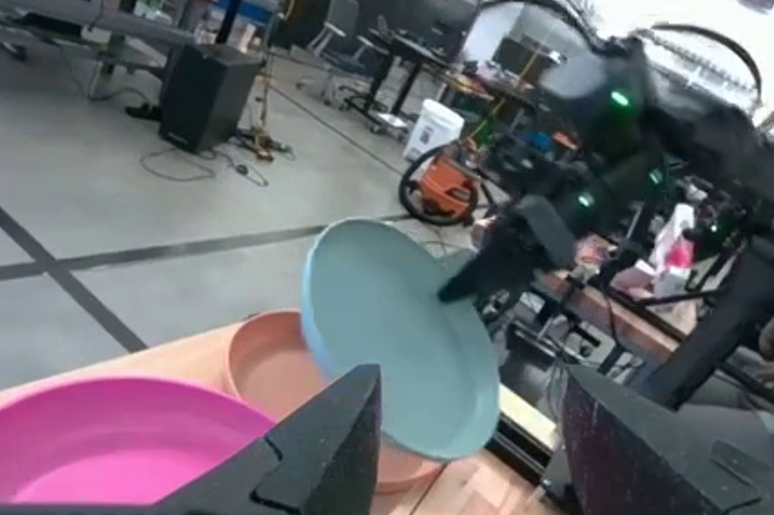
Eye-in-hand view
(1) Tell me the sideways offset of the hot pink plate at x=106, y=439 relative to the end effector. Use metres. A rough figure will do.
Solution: Left by 0.18 m.
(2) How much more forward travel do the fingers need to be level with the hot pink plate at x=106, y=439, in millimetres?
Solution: 171 mm.
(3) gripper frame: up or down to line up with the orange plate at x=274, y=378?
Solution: Down.
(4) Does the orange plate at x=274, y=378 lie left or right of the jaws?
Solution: Left.
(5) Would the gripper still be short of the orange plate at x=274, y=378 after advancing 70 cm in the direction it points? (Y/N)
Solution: N.
